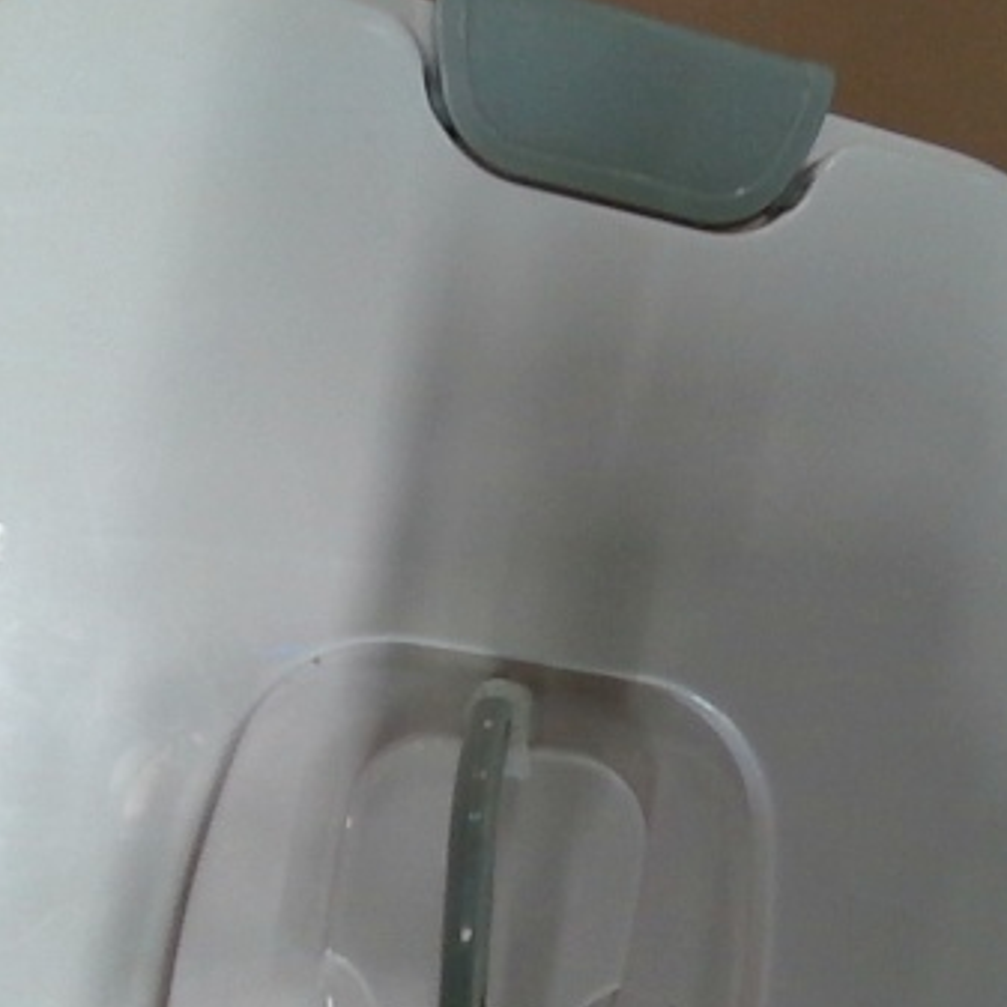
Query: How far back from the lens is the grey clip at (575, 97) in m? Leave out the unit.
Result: 0.189
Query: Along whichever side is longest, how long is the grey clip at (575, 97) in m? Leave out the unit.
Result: 0.064
